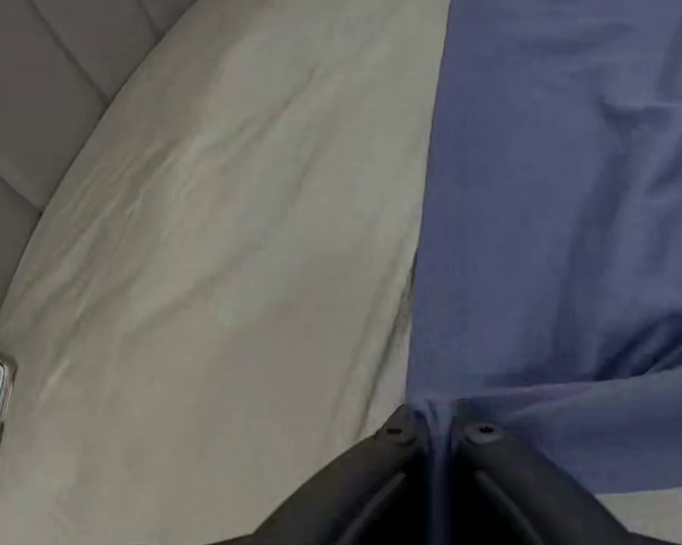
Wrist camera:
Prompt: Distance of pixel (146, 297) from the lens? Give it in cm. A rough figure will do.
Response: approx. 25 cm

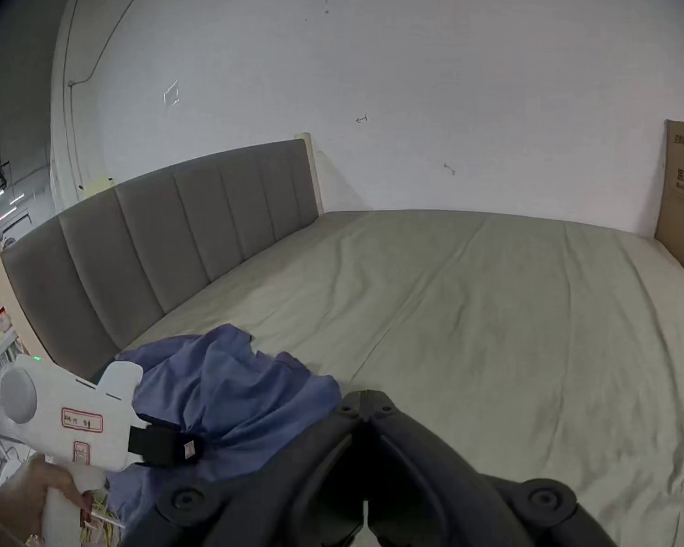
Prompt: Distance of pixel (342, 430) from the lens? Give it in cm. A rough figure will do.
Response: approx. 8 cm

